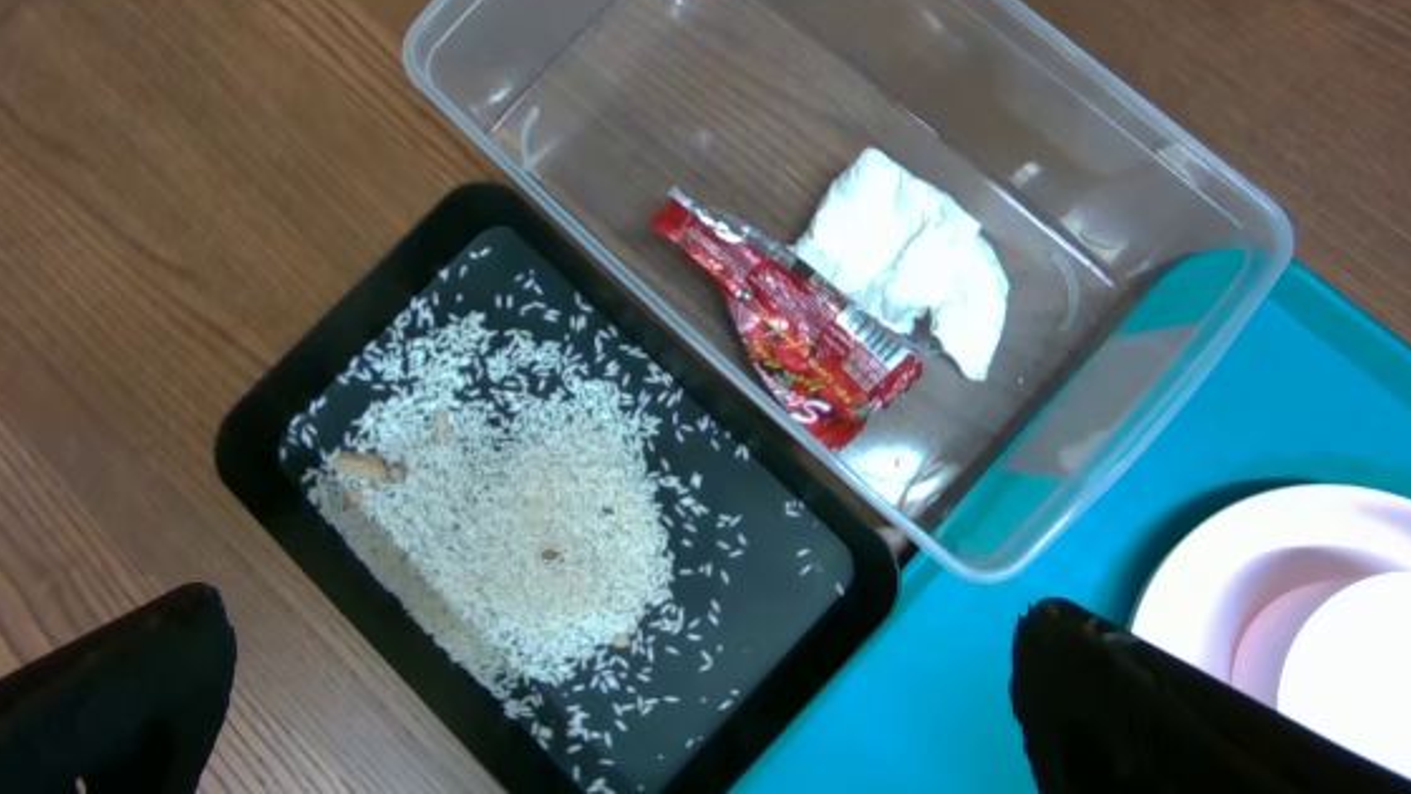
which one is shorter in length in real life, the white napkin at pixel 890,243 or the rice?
white napkin

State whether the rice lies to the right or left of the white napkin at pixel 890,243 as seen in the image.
left

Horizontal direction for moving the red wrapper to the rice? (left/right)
left

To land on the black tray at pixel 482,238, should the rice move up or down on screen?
up

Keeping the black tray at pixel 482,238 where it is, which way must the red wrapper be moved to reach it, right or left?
left

